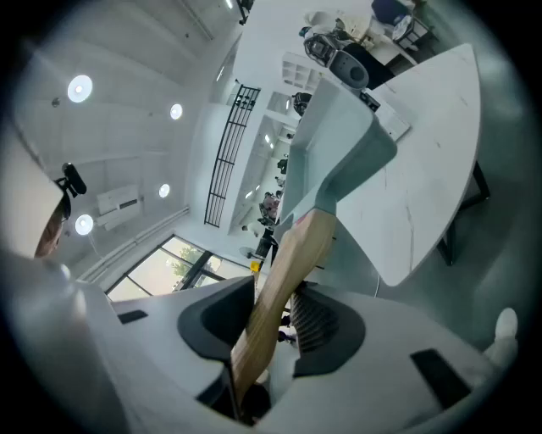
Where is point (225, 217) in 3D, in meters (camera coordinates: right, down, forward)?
(-1.998, 0.125, 5.332)

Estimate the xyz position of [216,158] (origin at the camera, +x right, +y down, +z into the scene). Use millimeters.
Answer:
(-2143, -2181, 4470)

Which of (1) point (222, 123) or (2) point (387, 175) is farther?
(1) point (222, 123)

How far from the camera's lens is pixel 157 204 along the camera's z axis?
3.931m

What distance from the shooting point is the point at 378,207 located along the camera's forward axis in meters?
0.303

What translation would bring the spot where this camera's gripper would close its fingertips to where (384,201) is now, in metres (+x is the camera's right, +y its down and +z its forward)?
(0.319, -0.090, 0.177)

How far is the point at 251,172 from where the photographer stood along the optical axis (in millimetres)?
5167

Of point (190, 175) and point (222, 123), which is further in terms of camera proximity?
point (190, 175)

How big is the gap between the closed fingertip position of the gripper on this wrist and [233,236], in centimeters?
573.3

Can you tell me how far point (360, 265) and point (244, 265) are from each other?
4.372 m

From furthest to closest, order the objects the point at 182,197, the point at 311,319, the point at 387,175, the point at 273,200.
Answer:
the point at 182,197 > the point at 273,200 > the point at 387,175 > the point at 311,319

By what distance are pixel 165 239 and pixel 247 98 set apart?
6.290 meters

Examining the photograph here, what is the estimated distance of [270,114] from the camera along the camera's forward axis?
375.6 centimetres

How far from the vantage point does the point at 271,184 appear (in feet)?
20.545

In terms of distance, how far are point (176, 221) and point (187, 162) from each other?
8.650 ft

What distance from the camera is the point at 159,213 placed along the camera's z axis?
13.553 ft

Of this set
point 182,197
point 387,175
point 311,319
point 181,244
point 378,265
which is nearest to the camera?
point 311,319

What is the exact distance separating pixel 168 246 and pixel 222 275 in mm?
2442

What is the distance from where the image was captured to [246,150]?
4302 mm

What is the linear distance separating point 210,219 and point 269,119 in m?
4.902

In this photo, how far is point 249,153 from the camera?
4.343 meters

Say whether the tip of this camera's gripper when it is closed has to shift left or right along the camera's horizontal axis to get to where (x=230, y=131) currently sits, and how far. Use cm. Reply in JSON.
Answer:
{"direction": "left", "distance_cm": 152.3}

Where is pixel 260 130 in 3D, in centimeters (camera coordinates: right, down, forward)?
(-41.7, -306.9, 413.9)

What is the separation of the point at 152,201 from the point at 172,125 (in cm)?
274.6

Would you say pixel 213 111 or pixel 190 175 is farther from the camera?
pixel 190 175

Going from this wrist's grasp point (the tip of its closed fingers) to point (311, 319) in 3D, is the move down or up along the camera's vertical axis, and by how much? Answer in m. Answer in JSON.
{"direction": "down", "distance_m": 0.020}

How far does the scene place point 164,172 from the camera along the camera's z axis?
3.723 metres
